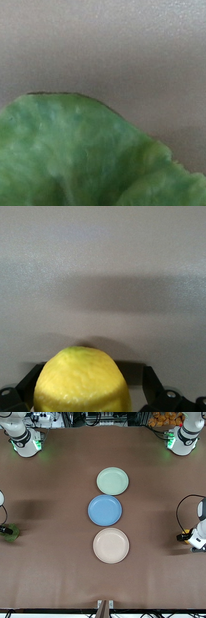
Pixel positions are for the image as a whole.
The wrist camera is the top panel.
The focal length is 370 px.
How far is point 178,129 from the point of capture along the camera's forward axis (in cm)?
16.7

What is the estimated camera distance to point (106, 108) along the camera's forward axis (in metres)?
0.166

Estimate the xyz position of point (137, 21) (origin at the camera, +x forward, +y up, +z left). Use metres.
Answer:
(0.159, 0.036, -0.015)

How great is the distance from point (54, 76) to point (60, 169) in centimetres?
4.2

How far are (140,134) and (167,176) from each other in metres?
0.022

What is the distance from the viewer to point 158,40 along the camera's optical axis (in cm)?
15.9

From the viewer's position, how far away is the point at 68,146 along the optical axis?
16.7 centimetres

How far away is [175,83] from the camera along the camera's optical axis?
163 millimetres

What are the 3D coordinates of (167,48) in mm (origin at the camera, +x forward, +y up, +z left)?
(160, 24, -28)

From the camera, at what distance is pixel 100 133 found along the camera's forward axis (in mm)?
164

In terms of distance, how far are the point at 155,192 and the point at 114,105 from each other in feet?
0.140

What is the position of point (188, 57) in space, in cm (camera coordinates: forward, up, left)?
(15.9, 2.0, -3.8)

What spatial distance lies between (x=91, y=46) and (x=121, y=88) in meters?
0.023

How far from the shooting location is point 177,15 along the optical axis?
0.156m

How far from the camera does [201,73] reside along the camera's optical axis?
160mm

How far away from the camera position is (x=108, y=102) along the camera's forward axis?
0.555 feet
